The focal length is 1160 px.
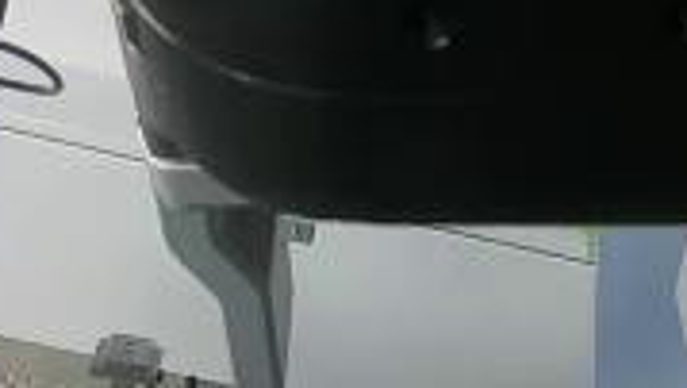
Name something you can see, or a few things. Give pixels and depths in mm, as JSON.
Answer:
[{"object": "clip-topped post", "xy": [120, 382], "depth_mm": 797}]

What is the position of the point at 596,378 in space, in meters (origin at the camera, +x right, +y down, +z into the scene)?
(0.290, 0.210, 1.310)

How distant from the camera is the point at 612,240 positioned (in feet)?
4.731

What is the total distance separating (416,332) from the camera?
146.5cm

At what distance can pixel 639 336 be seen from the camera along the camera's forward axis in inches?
52.93

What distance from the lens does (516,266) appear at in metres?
1.425

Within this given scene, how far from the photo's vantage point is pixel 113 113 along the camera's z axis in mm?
1421

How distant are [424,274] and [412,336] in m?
0.086

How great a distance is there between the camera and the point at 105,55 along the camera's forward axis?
4.638ft

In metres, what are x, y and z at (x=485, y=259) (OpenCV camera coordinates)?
(0.175, 0.080, 1.425)

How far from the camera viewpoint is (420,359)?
147.9cm

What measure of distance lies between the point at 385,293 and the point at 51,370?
0.554 metres

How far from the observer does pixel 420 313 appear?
145.7 cm
